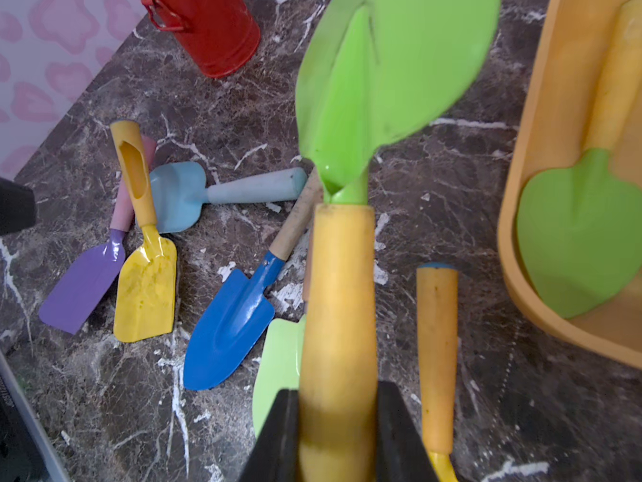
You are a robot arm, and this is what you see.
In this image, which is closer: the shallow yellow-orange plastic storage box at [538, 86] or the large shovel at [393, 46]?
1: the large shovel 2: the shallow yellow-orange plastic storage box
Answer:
1
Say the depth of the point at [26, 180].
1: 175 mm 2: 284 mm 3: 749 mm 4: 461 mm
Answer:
4
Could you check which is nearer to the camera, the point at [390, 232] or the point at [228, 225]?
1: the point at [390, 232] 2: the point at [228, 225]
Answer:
1
